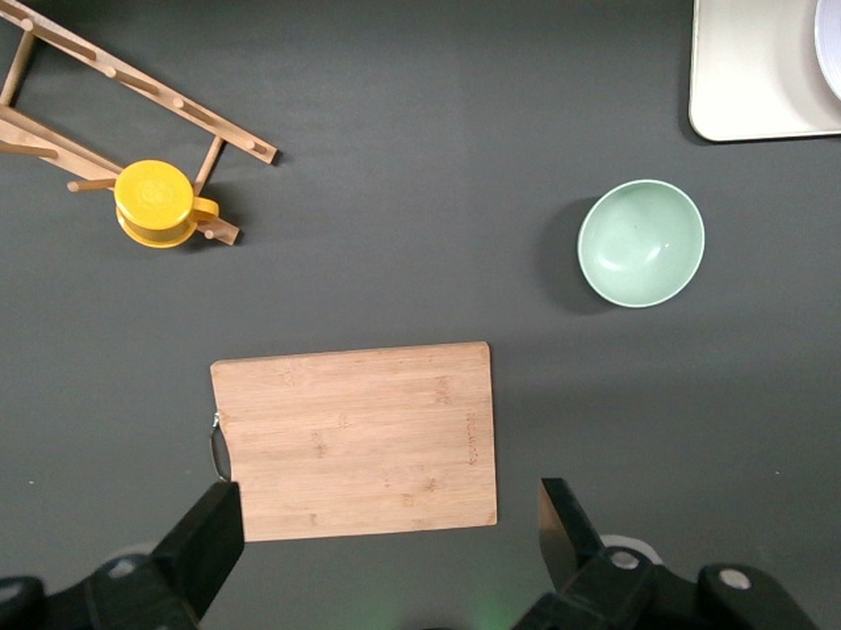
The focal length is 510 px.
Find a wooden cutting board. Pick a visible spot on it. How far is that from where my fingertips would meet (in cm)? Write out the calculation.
Where the fingertips would meet: at (392, 512), depth ≈ 16.4 cm
Wooden cutting board: at (360, 440), depth ≈ 62.0 cm
Ahead = object depth - fingertip depth = 62.0 - 16.4 = 45.6 cm
Right of the fingertips ≈ -6.7 cm
Down from the fingertips ≈ 8.4 cm
Straight-line distance = √(ahead² + right² + down²) = √(45.6² + (-6.7)² + 8.4²) = 46.8 cm
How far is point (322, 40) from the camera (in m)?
0.542
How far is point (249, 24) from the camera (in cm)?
53.8
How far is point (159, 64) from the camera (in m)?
0.545
